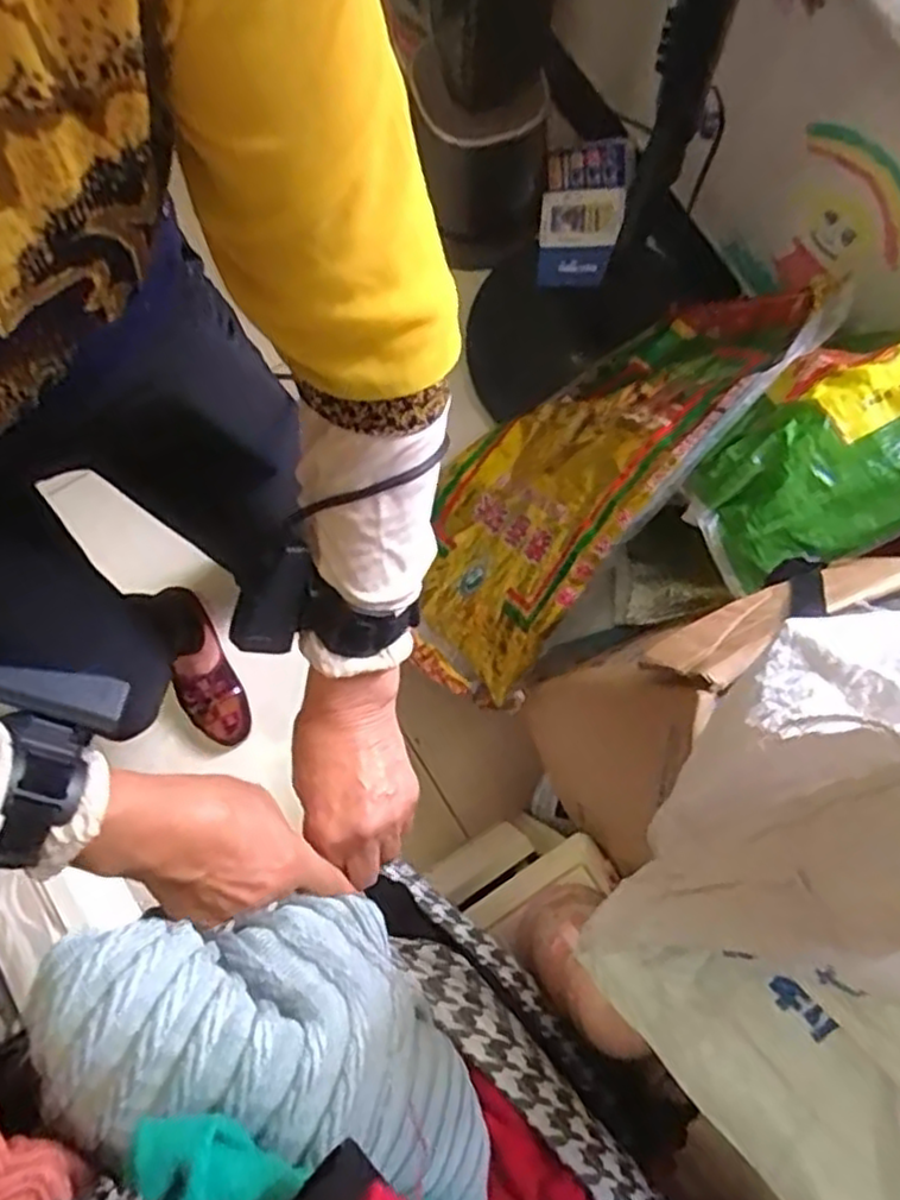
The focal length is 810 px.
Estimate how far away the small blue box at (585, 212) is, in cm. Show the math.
Endpoints: (595, 141), (573, 287)
Real size ≈ 22.8 cm
Size in the image = √((595 - 573)² + (287 - 141)²) = 148 px
Depth = focal length × real size / size in the image = 810 × 22.8 / 148 = 124.8 cm
